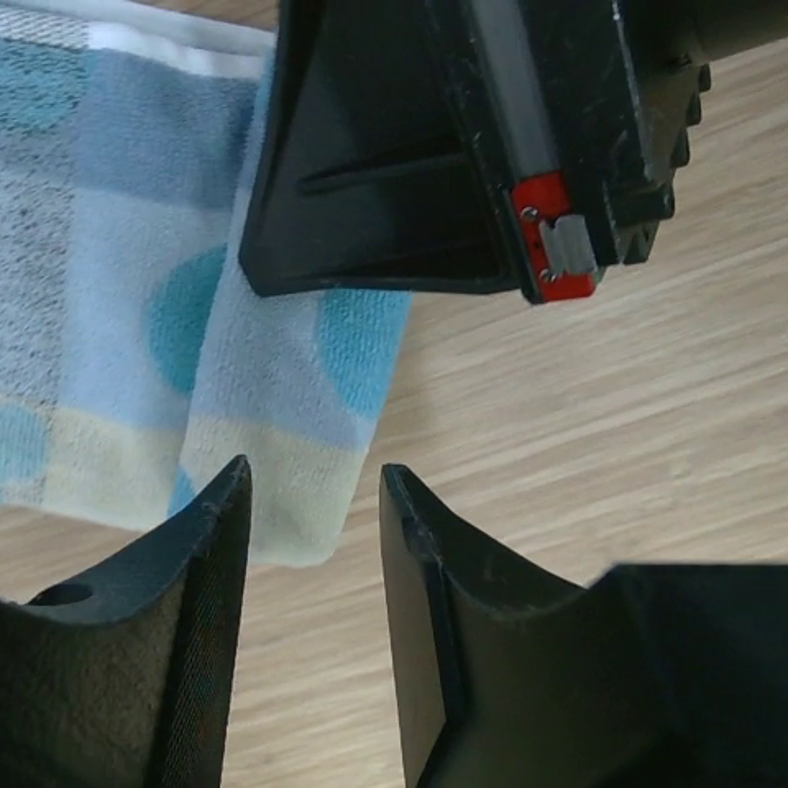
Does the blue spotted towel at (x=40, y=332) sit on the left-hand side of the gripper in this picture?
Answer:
yes
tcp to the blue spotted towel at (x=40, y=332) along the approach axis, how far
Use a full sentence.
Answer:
The gripper's remaining advance to be level with the blue spotted towel at (x=40, y=332) is 0.043 metres.
